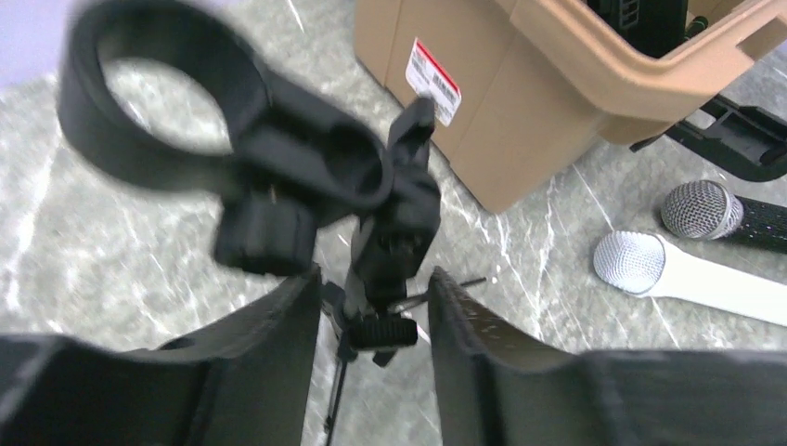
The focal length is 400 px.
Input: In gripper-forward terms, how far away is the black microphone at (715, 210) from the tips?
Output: 128 mm.
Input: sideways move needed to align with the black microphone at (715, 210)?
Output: 258 mm to the right.
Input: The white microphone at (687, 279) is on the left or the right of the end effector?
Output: Right.
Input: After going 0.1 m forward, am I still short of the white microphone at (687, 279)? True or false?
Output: False.
